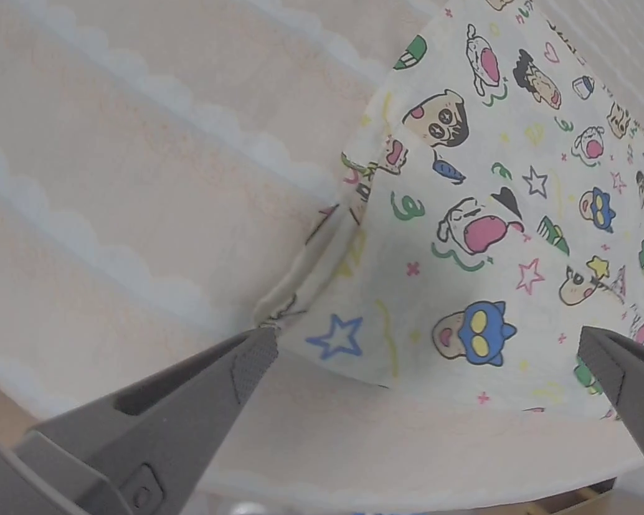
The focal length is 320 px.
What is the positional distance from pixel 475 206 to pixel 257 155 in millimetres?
123

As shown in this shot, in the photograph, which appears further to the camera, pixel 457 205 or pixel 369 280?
pixel 457 205

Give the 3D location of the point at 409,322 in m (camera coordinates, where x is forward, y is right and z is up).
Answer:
(0.161, 0.042, -0.034)

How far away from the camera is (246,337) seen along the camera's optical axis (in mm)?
100

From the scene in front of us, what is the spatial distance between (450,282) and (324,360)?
76 millimetres

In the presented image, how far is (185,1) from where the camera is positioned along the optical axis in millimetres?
146

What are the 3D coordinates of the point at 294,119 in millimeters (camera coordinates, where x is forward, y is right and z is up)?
(160, -17, 69)

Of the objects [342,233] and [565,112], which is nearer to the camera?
[342,233]

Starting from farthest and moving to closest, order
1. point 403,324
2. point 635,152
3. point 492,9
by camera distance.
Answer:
point 635,152
point 492,9
point 403,324

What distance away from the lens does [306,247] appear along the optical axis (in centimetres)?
13.9

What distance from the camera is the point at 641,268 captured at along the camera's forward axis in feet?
0.726

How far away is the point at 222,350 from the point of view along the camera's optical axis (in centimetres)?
9.0

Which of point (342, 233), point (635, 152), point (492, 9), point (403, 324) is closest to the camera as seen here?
point (342, 233)

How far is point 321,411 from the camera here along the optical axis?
0.160 meters

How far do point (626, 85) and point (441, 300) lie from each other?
38.5 centimetres

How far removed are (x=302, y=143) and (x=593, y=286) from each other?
229 mm

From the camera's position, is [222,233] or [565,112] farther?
[565,112]

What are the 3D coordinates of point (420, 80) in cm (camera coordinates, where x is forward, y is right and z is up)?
(17.1, 5.6, 10.8)

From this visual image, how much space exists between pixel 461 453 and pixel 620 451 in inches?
8.28

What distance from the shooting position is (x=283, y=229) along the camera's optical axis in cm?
15.8

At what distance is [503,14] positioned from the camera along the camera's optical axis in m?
0.189

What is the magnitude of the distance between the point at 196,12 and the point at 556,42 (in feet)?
1.001

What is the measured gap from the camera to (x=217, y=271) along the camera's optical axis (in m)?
0.151
